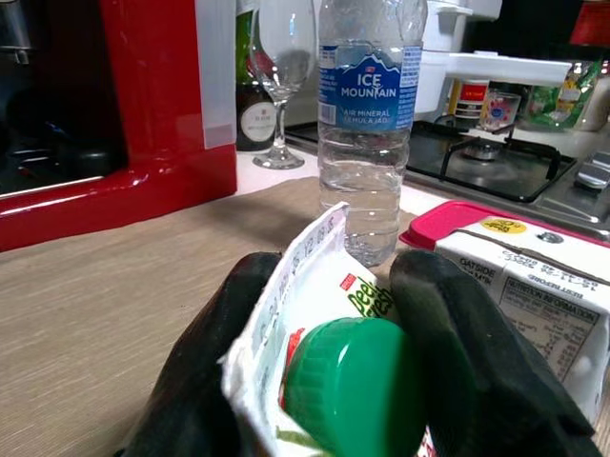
The actual distance between the point at [538, 244] and the point at [543, 133] is close to 29.8 in.
In this image, the depth of the carton at pixel [324, 315] is roughly 3.3 in.
As far as I can tell, the point at [202, 207] is 14.2 in from the camera.
Going straight from the point at [254, 67] to the carton at pixel [324, 315] covers 17.4 in.
The point at [538, 244] appears at a camera distance of 4.6 in.
